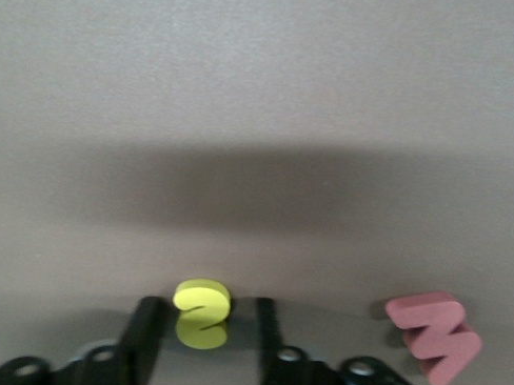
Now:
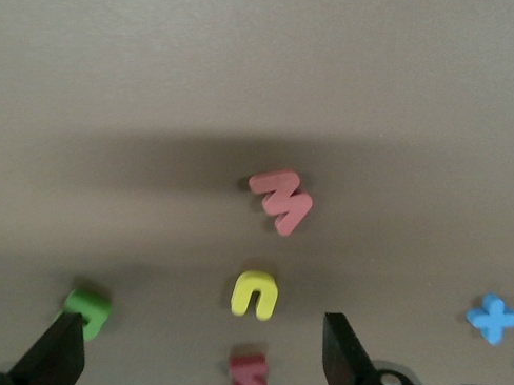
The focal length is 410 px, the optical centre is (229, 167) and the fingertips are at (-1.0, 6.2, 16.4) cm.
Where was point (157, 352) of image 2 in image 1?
out of view
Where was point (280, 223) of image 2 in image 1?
[435, 373]
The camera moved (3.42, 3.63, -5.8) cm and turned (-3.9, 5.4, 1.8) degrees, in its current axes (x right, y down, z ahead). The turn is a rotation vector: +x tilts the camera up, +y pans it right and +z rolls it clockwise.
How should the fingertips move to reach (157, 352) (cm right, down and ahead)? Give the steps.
In image 1: out of view, so can't triangulate
Depth ≈ 23.6 cm
Right of the camera ≈ -4.2 cm
Down from the camera ≈ 10.8 cm
From the fingertips = (right, down, depth) − fingertips = (-4.2, 10.8, 23.6) − (-1.0, 6.2, 16.4) = (-3.2, 4.6, 7.2) cm
Between the fingers? no
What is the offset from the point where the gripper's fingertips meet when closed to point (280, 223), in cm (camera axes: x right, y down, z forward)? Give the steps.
In image 1: (435, 373)
Lens distortion: small
Corrected for the turn = (435, 373) rotated by (3.9, -5.4, -1.8) degrees = (389, 326)
Disparity in x = 389 − 280 = 109 px
Pixels from centre = 389 − 229 = 160 px
Depth = (focal length × move right − pixels from centre × move ahead) / disparity = (410 × 3.42 − 160 × (-5.8)) / 109 = (1402.2 − (-928)) / 109 = 2330.2 / 109 = 21.4 cm
Right of the camera = (x − centre x) × depth / focal length = (280 − 229) × 21.4 / 410 = 2.7 cm
Down from the camera = (y − centre y) × depth / focal length = (223 − 167) × 21.4 / 410 = 2.9 cm
From the fingertips = (right, down, depth) − fingertips = (2.7, 2.9, 21.4) − (-1.0, 6.2, 16.4) = (3.7, -3.3, 5.0) cm
Between the fingers? no
